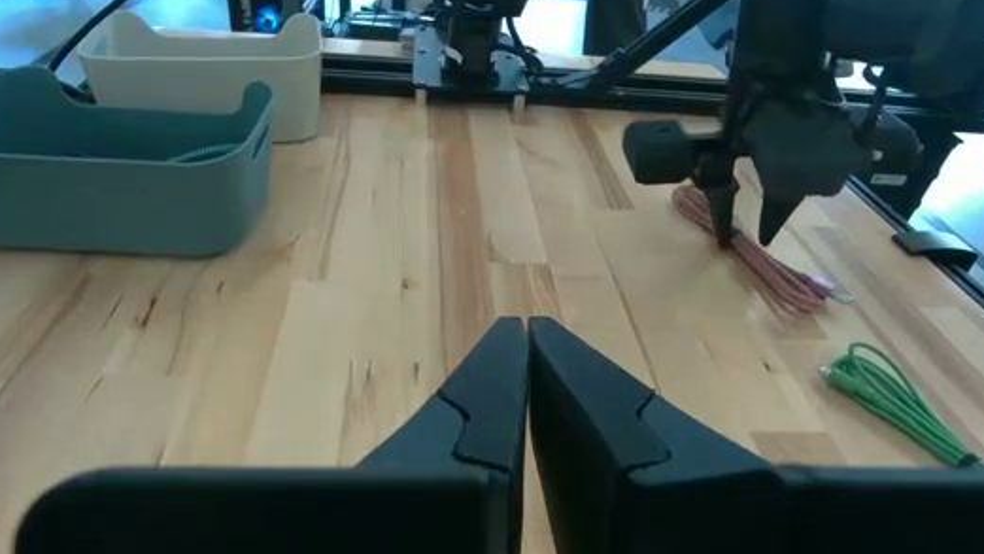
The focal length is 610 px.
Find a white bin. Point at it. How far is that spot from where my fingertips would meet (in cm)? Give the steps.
Where the fingertips would meet: at (529, 349), depth ≈ 11.0 cm
White bin: at (155, 69), depth ≈ 48.2 cm
Forward = object depth − fingertip depth = 48.2 − 11.0 = 37.2 cm
Right of the fingertips ≈ -26.2 cm
Down from the fingertips ≈ -15.7 cm
Distance = √(forward² + right² + down²) = √(37.2² + (-26.2)² + (-15.7)²) = 48.1 cm
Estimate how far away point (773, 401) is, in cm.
35.8
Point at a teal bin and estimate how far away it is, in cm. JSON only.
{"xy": [76, 176], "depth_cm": 36.0}
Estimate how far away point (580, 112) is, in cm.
69.1
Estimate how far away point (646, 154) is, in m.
0.440
